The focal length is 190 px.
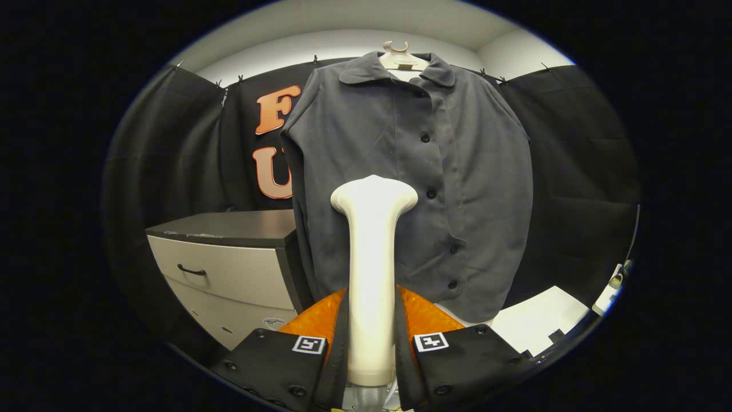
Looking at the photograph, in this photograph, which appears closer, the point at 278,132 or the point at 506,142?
the point at 506,142

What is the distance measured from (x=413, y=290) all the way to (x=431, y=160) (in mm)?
235

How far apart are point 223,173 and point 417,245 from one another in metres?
1.137

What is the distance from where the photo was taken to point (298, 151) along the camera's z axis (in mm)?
235

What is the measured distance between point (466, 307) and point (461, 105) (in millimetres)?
433

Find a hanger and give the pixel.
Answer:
(401, 57)

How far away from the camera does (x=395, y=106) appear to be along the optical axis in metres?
0.254

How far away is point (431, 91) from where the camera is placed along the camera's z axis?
0.252 m

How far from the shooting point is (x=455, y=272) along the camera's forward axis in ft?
0.893

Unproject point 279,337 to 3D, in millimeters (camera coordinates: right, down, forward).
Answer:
(-42, 66, 60)

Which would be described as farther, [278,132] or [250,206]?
[250,206]

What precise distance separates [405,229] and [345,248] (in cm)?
9.1

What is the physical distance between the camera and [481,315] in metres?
0.276

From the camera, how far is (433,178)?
260 mm

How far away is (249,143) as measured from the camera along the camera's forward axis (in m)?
0.827

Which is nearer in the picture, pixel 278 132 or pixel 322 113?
pixel 322 113

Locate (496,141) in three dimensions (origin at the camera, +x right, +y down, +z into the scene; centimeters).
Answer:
(22.9, -15.2, 26.0)

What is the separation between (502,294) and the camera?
10.69 inches
